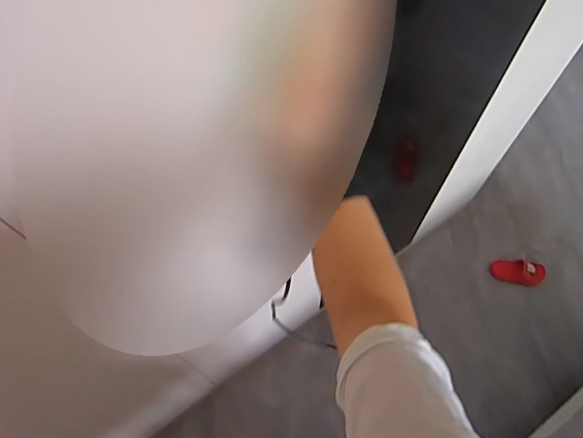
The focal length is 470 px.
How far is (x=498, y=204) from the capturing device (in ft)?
5.296

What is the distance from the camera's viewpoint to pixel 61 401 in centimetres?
84.6

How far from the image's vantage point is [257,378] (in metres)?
1.435

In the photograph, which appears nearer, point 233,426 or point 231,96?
point 231,96

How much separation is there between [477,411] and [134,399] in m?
0.980

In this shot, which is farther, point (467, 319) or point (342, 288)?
point (467, 319)

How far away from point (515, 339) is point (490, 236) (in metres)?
0.341

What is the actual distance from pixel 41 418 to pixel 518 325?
1.330 meters

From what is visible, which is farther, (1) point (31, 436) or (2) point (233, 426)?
(2) point (233, 426)

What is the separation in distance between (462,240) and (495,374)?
436 mm

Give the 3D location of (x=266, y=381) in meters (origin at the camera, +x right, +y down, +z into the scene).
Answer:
(-0.075, 0.499, 1.441)

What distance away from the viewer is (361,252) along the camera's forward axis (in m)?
0.407

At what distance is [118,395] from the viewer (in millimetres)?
943

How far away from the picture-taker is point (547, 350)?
1488mm

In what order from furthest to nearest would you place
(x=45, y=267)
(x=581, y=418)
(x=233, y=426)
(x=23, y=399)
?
1. (x=233, y=426)
2. (x=581, y=418)
3. (x=23, y=399)
4. (x=45, y=267)

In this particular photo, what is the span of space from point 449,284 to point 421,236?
0.595 ft

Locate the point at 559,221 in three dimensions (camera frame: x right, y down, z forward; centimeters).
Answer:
(94.7, 0.8, 166.2)

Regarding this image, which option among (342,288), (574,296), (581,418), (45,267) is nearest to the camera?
(342,288)

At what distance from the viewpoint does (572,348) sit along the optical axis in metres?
1.475

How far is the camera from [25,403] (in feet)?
2.605

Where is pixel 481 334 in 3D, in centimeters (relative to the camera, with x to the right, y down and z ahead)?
(60.0, 36.4, 148.3)

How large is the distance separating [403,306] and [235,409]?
44.95 inches

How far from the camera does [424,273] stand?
1.577 meters
